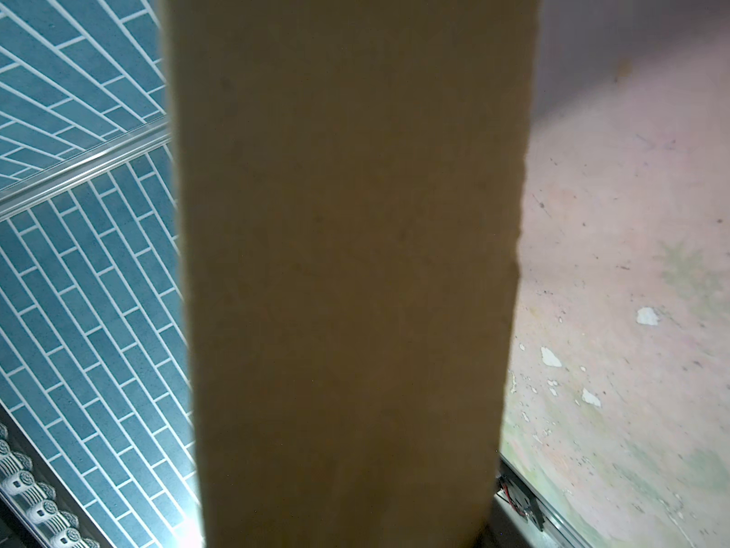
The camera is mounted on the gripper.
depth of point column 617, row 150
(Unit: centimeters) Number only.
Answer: 13.3
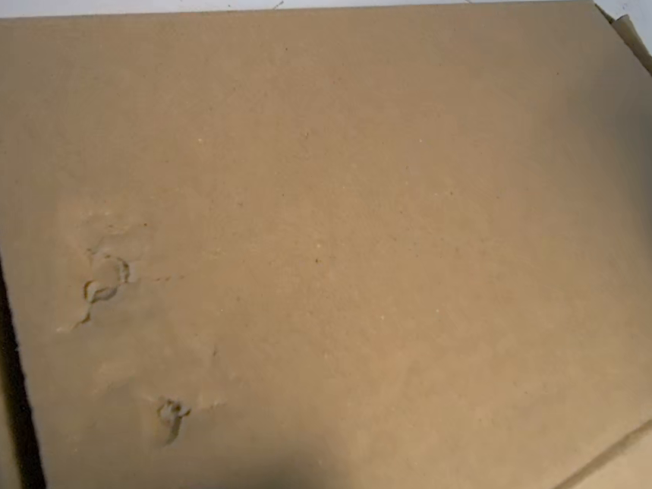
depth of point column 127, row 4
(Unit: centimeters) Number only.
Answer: 22.0
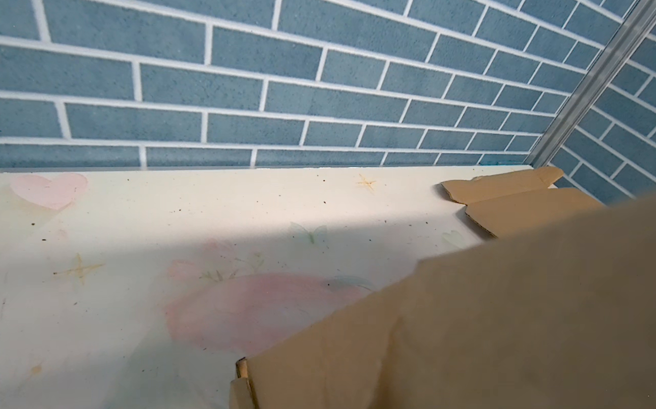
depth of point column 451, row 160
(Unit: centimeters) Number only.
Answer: 65.9
